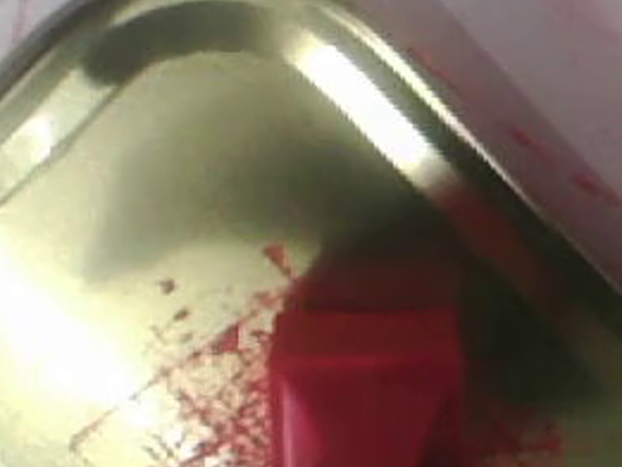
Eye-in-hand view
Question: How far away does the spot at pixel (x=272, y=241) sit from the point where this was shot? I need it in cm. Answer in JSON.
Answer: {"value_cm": 14.1}

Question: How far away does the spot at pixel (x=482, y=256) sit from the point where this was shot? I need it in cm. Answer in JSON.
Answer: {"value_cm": 13.8}

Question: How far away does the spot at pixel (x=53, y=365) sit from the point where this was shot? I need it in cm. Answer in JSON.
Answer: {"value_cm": 14.9}

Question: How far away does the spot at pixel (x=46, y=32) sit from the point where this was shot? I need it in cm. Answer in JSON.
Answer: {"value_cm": 13.7}

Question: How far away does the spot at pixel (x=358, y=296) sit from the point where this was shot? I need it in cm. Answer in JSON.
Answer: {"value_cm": 14.1}

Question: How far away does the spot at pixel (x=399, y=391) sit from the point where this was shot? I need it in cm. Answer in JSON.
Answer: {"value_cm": 11.5}

